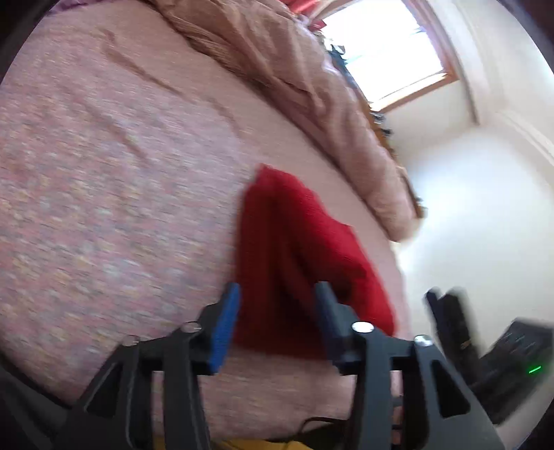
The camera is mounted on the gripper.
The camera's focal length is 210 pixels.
viewer distance to point (x=115, y=208) - 0.124 m
viewer distance to point (x=256, y=414) - 0.146 m
depth of point (x=144, y=178) - 0.152 m
d(point (x=115, y=208), point (x=269, y=86)) - 0.462 m
point (x=269, y=86)/point (x=449, y=143) farther from lens - point (x=449, y=143)
depth reading for point (x=164, y=250) - 0.148 m
